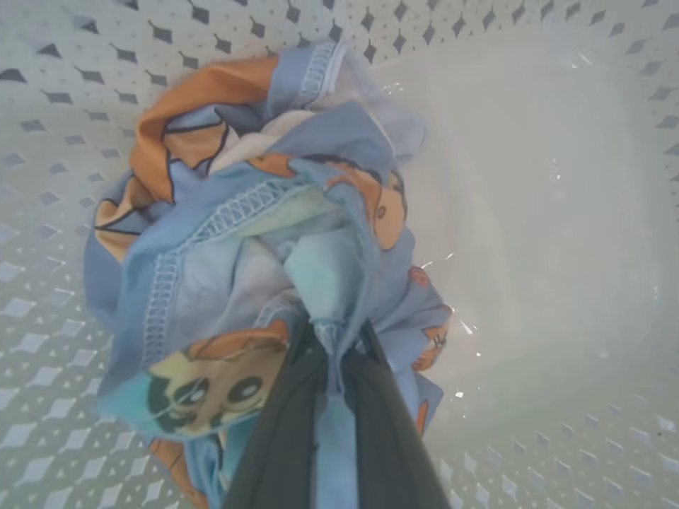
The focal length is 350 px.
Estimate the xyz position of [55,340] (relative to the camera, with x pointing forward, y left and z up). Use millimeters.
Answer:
(120, 100, -30)

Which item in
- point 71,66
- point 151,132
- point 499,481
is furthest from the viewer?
point 499,481

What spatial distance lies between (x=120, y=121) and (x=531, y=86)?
0.175 m

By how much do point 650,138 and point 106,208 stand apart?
23.0 cm

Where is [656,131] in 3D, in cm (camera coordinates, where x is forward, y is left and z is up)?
(14.6, -13.8, 5.4)

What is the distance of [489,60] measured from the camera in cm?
15.6

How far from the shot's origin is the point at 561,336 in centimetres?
17.7

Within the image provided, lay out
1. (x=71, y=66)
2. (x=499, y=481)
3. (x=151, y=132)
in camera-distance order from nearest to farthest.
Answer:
(x=71, y=66) < (x=151, y=132) < (x=499, y=481)

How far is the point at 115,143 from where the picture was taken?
0.423ft

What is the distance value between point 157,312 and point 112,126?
0.067 metres

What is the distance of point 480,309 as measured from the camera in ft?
0.594

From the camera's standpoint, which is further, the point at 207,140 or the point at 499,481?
the point at 499,481

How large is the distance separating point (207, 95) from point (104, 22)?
1.61 inches

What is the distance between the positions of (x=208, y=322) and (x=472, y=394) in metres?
0.144

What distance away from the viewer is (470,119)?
171 millimetres

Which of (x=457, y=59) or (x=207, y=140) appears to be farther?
(x=457, y=59)

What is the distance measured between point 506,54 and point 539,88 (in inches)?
0.98

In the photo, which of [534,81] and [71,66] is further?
[534,81]

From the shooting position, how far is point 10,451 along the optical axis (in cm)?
9.9

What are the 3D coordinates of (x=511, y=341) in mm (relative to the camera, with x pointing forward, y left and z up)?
(180, -92, -47)

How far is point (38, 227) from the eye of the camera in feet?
0.386

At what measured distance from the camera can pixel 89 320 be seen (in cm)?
13.2

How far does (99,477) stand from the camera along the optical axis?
4.68 inches
